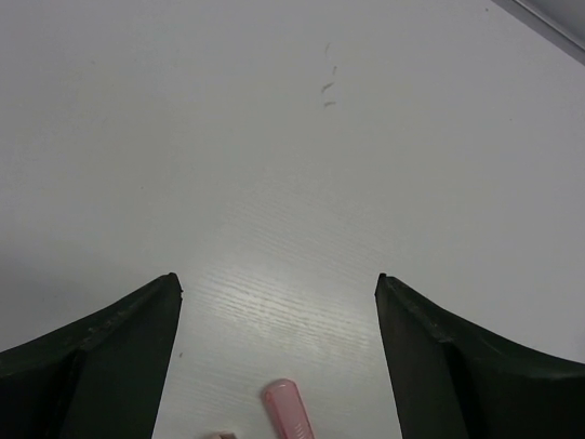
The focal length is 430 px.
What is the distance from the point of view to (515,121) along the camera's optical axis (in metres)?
0.498

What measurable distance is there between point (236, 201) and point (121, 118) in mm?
111

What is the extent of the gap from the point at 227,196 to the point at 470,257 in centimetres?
26.2

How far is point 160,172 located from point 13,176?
0.333 feet

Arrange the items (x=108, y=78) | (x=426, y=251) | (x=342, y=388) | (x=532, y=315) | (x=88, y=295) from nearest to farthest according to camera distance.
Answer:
(x=88, y=295) → (x=108, y=78) → (x=342, y=388) → (x=426, y=251) → (x=532, y=315)

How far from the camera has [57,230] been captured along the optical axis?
307mm

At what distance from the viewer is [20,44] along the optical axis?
12.57 inches

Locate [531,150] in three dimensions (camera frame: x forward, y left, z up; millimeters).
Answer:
(499, -284, 81)

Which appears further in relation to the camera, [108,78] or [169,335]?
[108,78]

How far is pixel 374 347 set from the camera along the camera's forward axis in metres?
0.382

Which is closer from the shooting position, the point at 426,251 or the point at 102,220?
the point at 102,220

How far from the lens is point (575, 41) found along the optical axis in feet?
1.931

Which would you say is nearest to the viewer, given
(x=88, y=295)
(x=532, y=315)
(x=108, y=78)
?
(x=88, y=295)

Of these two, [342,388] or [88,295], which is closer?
[88,295]

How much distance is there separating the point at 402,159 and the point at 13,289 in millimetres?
352

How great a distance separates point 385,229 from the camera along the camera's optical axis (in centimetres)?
40.7

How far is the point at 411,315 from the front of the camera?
107 millimetres

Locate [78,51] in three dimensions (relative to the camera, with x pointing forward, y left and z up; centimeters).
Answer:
(33.4, 16.7, 13.1)

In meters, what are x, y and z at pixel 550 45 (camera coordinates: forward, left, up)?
(0.547, -0.334, 0.224)

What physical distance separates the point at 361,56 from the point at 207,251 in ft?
0.827

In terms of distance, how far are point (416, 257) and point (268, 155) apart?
17.6 cm

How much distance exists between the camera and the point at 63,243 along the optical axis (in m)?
0.307

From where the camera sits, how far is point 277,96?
390 millimetres
